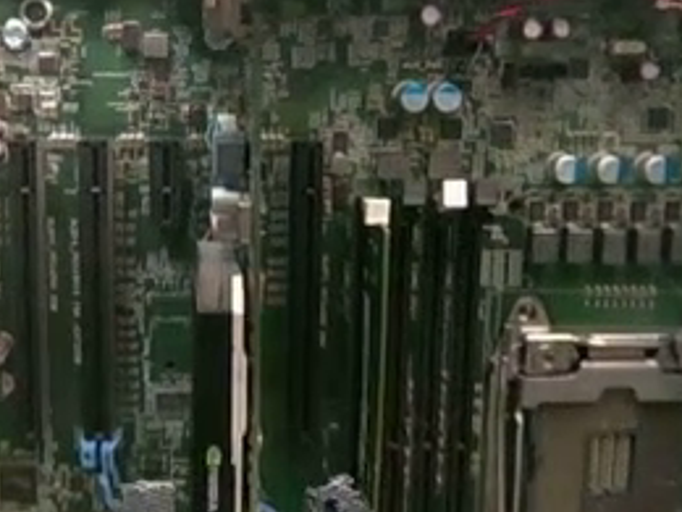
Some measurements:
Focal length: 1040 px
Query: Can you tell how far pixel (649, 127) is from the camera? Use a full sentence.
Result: Pixel (649, 127) is at a depth of 316 millimetres.
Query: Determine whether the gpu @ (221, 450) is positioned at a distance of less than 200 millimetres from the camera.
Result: no
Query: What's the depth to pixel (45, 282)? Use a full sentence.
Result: The camera sees pixel (45, 282) at a depth of 300 millimetres.
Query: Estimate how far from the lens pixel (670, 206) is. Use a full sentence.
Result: Measured from the camera, pixel (670, 206) is 322 millimetres away.
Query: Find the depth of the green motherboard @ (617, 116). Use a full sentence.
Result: The scene depth at the green motherboard @ (617, 116) is 315 millimetres.
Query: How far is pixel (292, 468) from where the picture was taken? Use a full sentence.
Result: From the viewpoint of this photo, pixel (292, 468) is 323 millimetres away.
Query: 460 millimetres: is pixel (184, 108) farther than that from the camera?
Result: no
